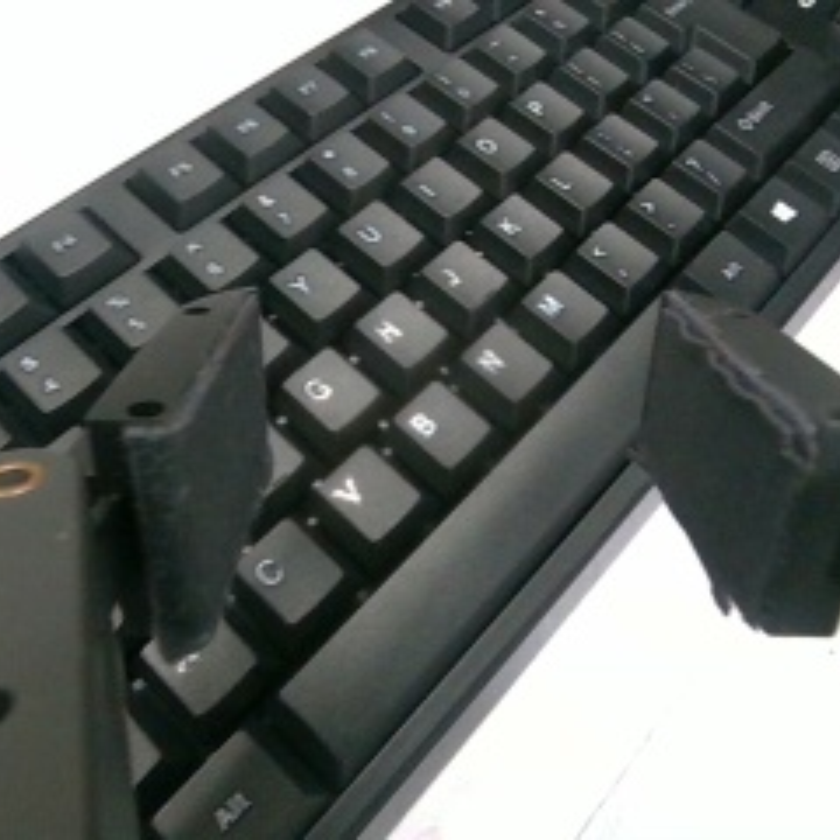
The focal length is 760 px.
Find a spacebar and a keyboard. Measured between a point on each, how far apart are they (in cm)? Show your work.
Spacebar: pixel (372, 673), depth ≈ 11.9 cm
Keyboard: pixel (512, 166), depth ≈ 17.1 cm
Gap in the image plane ≈ 10.2 cm
Depth gap = 17.1 - 11.9 = 5.2 cm
Straight-line distance = √(gap in the image plane² + depth gap²) = √(10.2² + 5.2²) = 11.4 cm
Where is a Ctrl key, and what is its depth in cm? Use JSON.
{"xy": [243, 799], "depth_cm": 10.9}
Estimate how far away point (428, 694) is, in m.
0.12
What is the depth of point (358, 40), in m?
0.19
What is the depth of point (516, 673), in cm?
13.7
